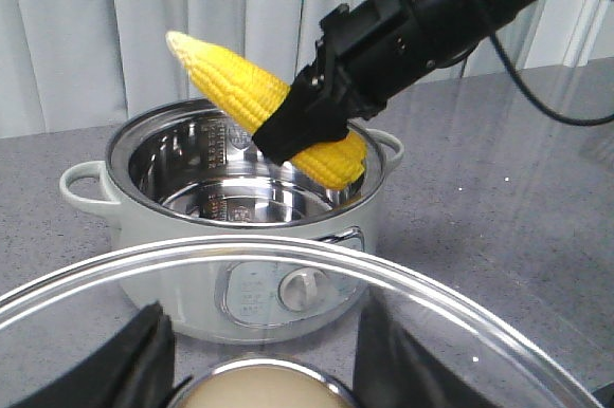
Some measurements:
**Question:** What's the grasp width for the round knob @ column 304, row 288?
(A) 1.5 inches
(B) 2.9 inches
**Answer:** (A)

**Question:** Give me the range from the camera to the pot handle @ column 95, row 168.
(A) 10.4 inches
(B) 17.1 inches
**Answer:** (B)

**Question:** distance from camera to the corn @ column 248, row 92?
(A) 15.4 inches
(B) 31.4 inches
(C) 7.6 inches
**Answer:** (A)

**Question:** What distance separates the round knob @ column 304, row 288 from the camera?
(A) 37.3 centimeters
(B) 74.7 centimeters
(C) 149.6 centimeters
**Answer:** (A)

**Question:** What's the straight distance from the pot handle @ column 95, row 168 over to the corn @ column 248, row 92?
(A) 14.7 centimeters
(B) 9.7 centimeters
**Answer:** (A)

